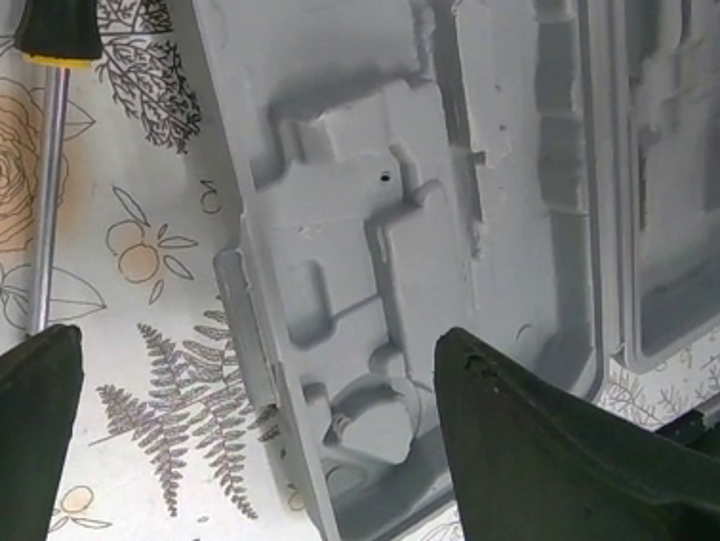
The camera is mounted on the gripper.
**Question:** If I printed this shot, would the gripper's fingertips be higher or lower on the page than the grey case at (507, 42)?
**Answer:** lower

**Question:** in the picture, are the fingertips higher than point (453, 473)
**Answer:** yes

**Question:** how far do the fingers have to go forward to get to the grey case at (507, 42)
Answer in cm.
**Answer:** 9.7cm

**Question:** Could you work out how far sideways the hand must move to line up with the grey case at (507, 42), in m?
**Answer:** 0.070m to the right

